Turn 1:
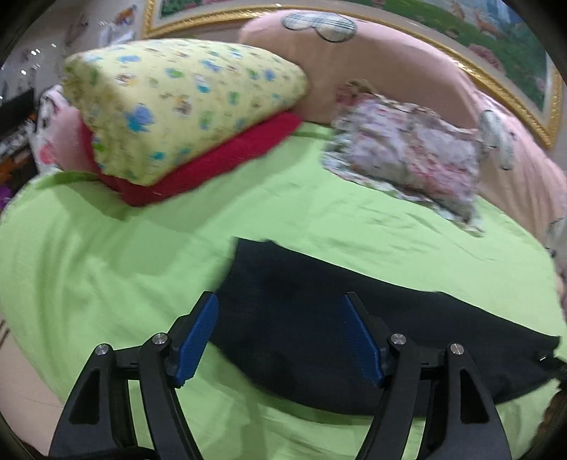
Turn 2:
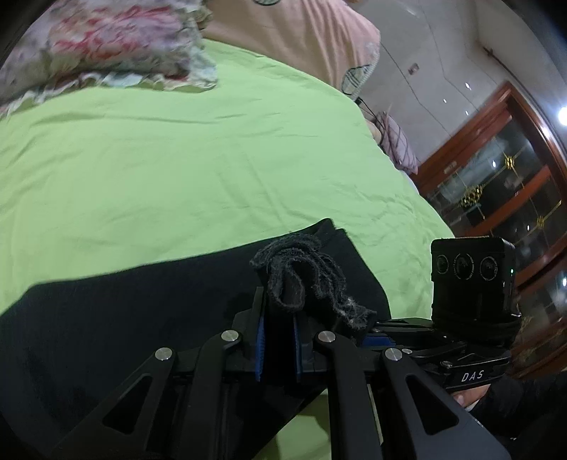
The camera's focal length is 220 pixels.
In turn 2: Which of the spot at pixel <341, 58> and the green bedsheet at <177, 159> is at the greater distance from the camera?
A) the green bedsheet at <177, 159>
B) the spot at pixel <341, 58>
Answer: B
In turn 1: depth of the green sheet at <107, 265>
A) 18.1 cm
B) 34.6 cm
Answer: A
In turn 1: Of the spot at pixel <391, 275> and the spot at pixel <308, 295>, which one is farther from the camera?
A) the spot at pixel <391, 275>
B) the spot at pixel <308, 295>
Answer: A
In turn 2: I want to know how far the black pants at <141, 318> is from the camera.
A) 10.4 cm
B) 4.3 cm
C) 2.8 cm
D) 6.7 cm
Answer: A
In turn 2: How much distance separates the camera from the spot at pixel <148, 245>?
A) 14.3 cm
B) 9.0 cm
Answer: A
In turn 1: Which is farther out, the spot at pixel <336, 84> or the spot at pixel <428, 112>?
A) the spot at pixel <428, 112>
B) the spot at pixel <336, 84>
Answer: B
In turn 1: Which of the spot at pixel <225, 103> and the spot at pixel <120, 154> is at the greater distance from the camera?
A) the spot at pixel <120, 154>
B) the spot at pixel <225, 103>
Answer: B
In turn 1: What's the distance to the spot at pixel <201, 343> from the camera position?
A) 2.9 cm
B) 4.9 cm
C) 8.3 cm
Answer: C
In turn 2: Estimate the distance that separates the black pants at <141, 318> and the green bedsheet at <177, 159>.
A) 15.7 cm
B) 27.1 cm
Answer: A
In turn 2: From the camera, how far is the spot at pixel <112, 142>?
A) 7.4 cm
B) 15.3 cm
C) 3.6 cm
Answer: B
